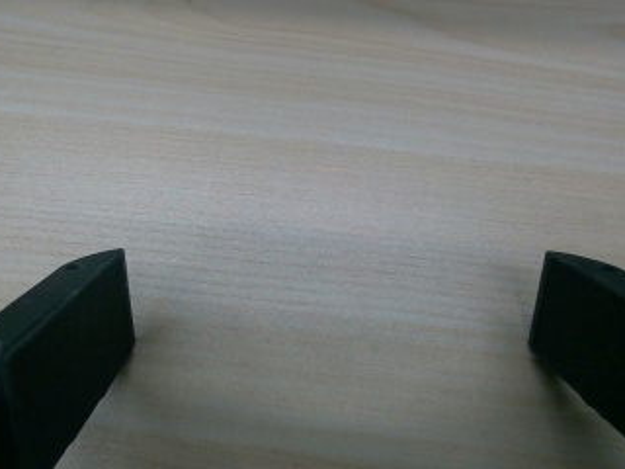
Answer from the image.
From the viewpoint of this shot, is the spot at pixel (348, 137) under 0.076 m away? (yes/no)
no

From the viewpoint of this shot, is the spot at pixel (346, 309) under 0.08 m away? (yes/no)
no

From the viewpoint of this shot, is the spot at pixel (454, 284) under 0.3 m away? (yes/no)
yes

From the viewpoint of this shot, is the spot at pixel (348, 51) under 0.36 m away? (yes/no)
yes

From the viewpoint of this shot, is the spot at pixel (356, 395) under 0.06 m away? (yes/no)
no

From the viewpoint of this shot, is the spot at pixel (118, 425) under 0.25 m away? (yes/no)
yes

